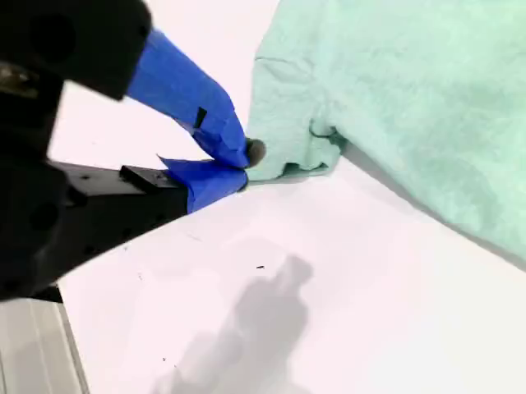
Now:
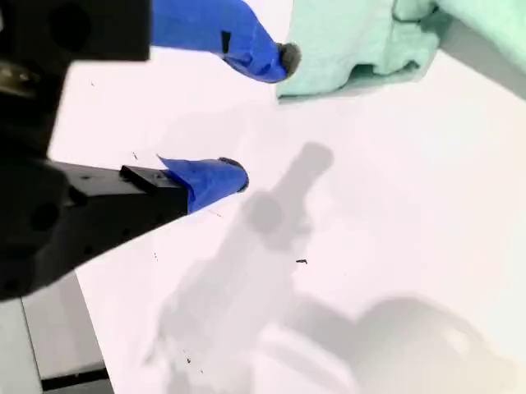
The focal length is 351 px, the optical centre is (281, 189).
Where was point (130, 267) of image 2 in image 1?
[115, 287]
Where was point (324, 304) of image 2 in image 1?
[275, 298]
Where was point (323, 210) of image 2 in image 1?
[276, 228]
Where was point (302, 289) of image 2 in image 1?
[259, 288]
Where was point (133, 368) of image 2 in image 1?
[113, 375]
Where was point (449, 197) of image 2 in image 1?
[358, 214]
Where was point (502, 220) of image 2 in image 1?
[387, 227]
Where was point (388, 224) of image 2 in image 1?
[320, 235]
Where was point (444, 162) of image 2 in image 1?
[354, 191]
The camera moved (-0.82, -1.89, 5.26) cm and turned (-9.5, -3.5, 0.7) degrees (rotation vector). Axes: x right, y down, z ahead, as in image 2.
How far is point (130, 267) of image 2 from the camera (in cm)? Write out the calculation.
Same point in image 1: (115, 287)
Lens distortion: too large to triangulate
Depth by eye: about 22.5 cm
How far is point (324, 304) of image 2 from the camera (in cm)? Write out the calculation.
Same point in image 1: (275, 298)
Lens distortion: too large to triangulate
Depth by eye: about 14.2 cm
